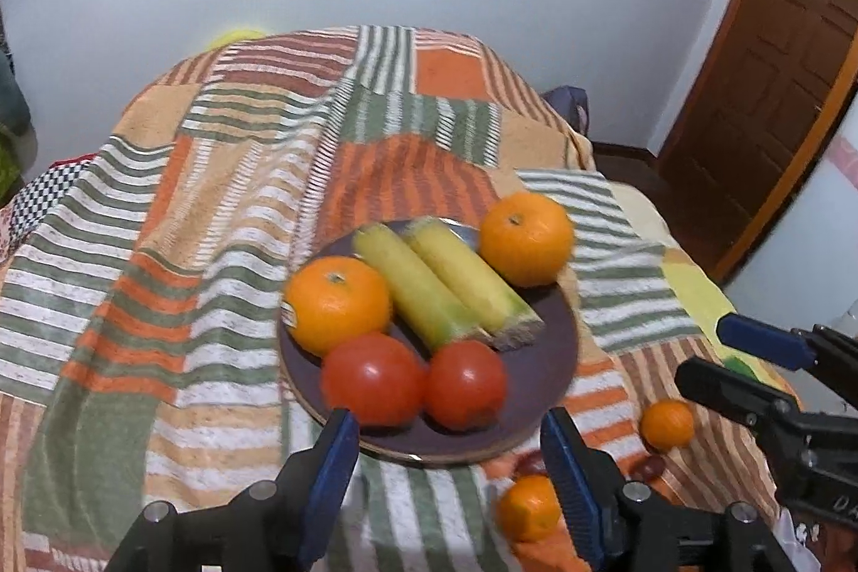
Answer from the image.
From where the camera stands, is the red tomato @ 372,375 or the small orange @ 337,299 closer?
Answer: Going with the red tomato.
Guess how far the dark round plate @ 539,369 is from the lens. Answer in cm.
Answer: Maybe 23 centimetres.
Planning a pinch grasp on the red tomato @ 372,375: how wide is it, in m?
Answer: I'd put it at 0.05 metres.
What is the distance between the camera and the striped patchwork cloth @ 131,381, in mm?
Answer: It's 175 millimetres away.
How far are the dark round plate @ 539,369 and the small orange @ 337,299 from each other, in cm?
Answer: About 13 centimetres.
